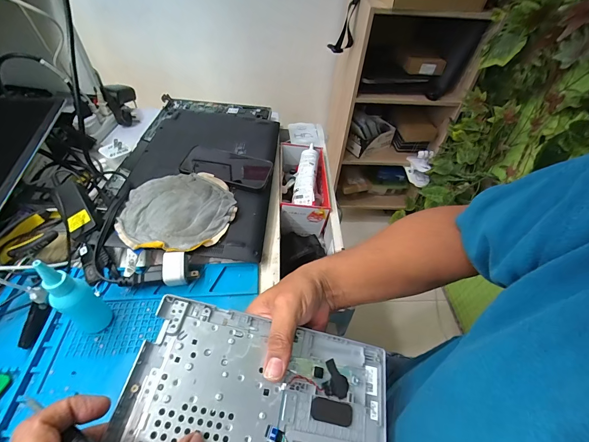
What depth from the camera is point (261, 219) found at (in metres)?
0.468

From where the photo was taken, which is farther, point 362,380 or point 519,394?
point 362,380

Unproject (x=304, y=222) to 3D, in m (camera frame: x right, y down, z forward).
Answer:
(0.020, 0.003, 0.561)

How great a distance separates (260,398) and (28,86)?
0.835 meters

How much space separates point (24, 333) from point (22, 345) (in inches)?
0.52

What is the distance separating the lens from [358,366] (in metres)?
0.313

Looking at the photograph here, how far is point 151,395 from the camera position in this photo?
0.838 ft

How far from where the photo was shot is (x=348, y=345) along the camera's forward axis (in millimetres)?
319

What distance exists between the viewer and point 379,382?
307 millimetres

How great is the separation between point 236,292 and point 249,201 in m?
0.148

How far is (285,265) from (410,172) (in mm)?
908

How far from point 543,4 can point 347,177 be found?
86.6 centimetres

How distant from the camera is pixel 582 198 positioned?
0.682ft

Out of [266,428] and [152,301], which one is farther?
[152,301]

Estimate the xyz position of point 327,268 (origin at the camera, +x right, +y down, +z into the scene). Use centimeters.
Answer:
(3.9, 5.6, 35.1)

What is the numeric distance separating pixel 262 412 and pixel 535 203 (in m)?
0.300

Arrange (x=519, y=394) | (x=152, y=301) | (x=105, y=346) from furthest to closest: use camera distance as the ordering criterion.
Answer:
(x=152, y=301) → (x=105, y=346) → (x=519, y=394)

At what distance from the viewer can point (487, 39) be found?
82.6 cm

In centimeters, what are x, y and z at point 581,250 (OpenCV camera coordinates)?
(19.0, 2.0, 19.6)

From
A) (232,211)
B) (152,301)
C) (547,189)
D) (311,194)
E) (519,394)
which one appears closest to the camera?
(519,394)

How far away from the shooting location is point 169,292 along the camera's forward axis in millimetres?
400

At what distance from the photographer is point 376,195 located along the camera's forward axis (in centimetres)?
146.3

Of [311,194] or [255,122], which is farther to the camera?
[255,122]
